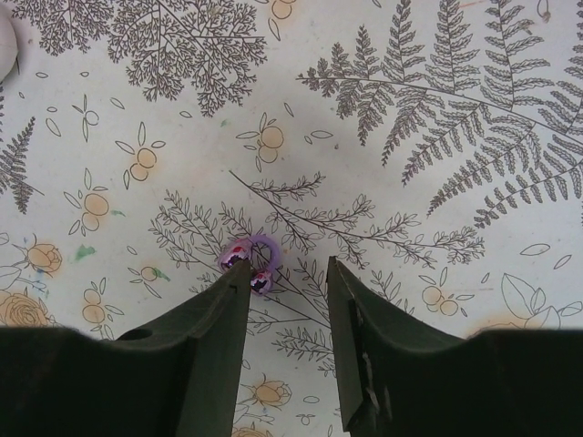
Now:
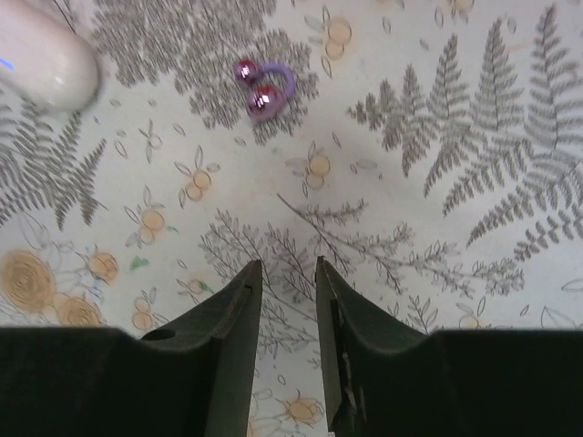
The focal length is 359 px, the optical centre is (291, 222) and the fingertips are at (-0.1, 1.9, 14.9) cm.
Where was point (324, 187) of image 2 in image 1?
[278, 160]
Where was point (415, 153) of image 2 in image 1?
[372, 120]
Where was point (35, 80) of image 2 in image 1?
out of view
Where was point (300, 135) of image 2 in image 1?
[250, 105]
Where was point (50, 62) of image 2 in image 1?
out of view
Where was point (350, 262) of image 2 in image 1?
[309, 238]
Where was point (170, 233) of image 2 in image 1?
[117, 218]
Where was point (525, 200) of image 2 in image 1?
[483, 166]
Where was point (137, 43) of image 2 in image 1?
[60, 4]
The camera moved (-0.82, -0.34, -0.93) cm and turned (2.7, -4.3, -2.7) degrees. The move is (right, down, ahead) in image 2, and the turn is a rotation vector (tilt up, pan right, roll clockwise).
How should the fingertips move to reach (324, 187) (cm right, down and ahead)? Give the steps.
Match in image 1: (278, 160)
Lens distortion: small
Without the rotation = (278, 160) rotated by (-2.7, 4.3, 2.7) degrees = (307, 177)
Parallax in x = 307 - 324 = -17 px
Pixels from centre = 307 - 291 = 16 px
Depth = (focal length × move right - pixels from centre × move ahead) / parallax = (359 × (-0.82) - 16 × (-0.93)) / (-17) = (-294.38 - (-14.88)) / (-17) = -279.5 / (-17) = 16.4 cm
Right of the camera = (x - centre x) × depth / focal length = (324 - 291) × 16.4 / 359 = 1.5 cm
Down from the camera = (y - centre y) × depth / focal length = (187 - 222) × 16.4 / 359 = -1.6 cm
Offset = (right, down, depth) - fingertips = (1.5, -1.6, 16.4) - (-0.1, 1.9, 14.9) = (1.6, -3.5, 1.5) cm
Between the fingers? no
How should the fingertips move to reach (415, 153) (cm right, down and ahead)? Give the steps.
Match in image 1: (372, 120)
Lens distortion: small
Without the rotation = (372, 120) rotated by (-2.7, 4.3, 2.7) degrees = (404, 141)
Parallax in y = 141 - 153 = -12 px
Pixels from centre = 141 - 222 = -81 px
Depth = (focal length × move down - pixels from centre × move ahead) / parallax = (359 × (-0.34) - (-81) × (-0.93)) / (-12) = (-122.06 - 75.33) / (-12) = -197.39 / (-12) = 16.4 cm
Right of the camera = (x - centre x) × depth / focal length = (415 - 291) × 16.4 / 359 = 5.7 cm
Down from the camera = (y - centre y) × depth / focal length = (153 - 222) × 16.4 / 359 = -3.2 cm
Offset = (right, down, depth) - fingertips = (5.7, -3.2, 16.4) - (-0.1, 1.9, 14.9) = (5.8, -5.1, 1.5) cm
Between the fingers? no
